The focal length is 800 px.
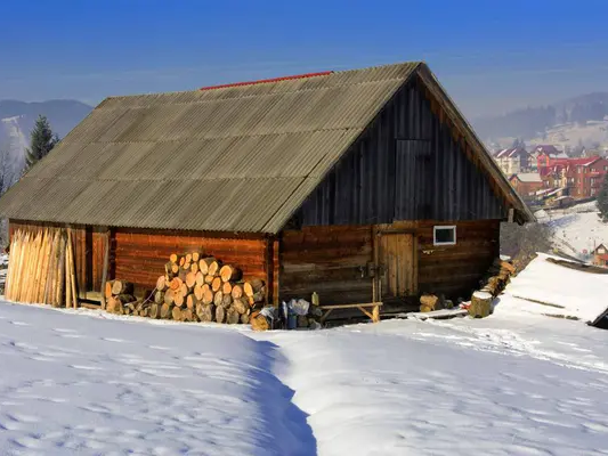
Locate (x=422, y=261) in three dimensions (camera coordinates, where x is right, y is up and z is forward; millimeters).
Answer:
(3221, -913, 21595)

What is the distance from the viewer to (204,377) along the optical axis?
11.5 metres

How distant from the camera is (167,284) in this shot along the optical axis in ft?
66.6

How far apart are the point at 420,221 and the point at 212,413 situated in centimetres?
1256

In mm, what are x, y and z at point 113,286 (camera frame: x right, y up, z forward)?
(-5222, -1611, 21941)

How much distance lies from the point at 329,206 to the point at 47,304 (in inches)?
411

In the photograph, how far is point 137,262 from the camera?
2168cm

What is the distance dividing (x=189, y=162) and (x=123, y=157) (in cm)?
353

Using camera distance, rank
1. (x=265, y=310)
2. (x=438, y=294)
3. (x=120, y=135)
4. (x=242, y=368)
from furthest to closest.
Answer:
(x=120, y=135) → (x=438, y=294) → (x=265, y=310) → (x=242, y=368)

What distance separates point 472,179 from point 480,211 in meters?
0.95

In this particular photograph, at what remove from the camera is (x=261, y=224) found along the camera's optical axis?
1773 centimetres

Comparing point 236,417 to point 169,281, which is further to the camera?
point 169,281

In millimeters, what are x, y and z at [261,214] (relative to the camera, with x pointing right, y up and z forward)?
(-956, 298, 18095)

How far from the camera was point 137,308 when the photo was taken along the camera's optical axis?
2093 centimetres

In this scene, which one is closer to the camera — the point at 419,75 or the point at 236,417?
the point at 236,417

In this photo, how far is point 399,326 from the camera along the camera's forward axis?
1891 centimetres

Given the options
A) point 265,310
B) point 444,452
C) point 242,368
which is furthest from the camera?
point 265,310

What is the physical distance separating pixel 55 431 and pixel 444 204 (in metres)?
14.8

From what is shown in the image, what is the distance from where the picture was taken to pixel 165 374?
11.6m

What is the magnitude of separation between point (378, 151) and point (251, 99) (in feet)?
19.7

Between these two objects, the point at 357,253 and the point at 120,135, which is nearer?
the point at 357,253

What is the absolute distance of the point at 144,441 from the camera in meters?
8.45

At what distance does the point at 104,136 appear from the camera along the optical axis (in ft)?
90.8
